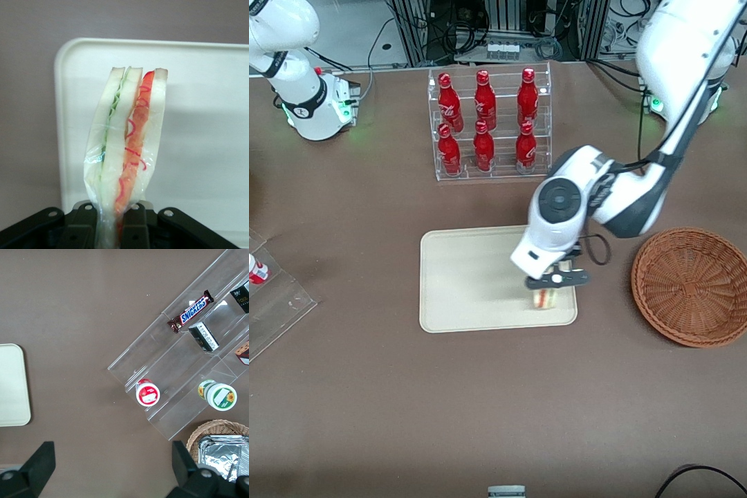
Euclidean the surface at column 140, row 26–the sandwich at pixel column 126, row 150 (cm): 16.4
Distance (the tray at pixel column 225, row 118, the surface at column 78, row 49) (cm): 19.5
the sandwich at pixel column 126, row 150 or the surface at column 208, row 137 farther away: surface at column 208, row 137
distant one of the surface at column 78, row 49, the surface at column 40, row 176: surface at column 40, row 176
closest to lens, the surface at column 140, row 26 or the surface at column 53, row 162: surface at column 140, row 26
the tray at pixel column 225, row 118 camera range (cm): 24.2
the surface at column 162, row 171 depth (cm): 26.4
